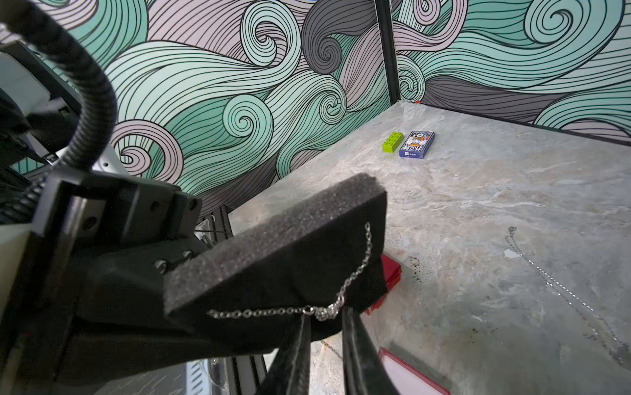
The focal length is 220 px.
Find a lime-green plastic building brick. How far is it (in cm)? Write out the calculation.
Location: (392, 142)
Opposite edges: (385, 152), (400, 132)
Size in the image = sqrt((400 - 385)**2 + (152 - 132)**2) = 25 px
Actual size ~ 7.4 cm
Distance from the camera = focal length * actual size / size in the image = 220 * 7.4 / 25 = 65.1 cm
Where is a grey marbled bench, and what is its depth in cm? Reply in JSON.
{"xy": [512, 178], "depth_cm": 43.3}
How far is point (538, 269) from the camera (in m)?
0.314
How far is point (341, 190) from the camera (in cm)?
7.8
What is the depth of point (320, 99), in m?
0.750
